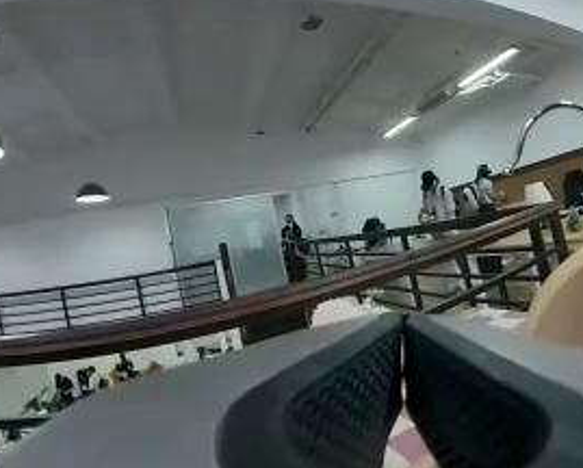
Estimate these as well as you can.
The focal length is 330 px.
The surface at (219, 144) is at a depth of 5.6 m.
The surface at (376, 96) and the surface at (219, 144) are 2.7 m apart.
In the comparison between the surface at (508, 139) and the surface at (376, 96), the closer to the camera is the surface at (508, 139).
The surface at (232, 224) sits 6.0 m from the camera.
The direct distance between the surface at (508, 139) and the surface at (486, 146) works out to 0.4 m.
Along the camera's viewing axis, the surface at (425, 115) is 4.9 m out.
